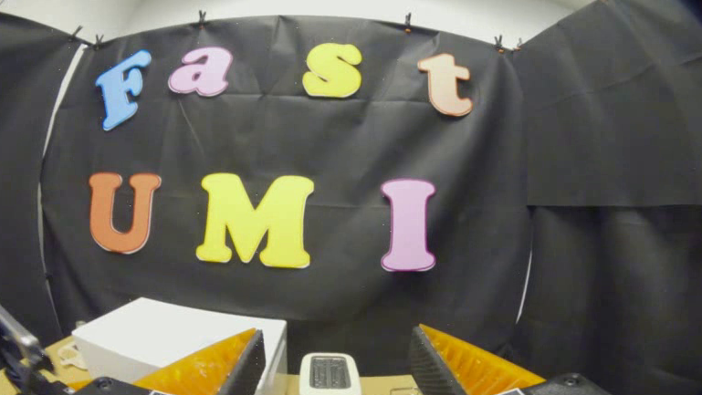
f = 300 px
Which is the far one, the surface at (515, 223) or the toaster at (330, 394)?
The surface at (515, 223).
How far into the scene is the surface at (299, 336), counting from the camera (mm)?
Around 791 mm.
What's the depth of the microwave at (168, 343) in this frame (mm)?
Around 402 mm.
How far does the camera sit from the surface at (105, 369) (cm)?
Around 30.6 cm.
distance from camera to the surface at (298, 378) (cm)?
Around 65.8 cm.
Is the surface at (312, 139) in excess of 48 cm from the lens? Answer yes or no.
Yes.
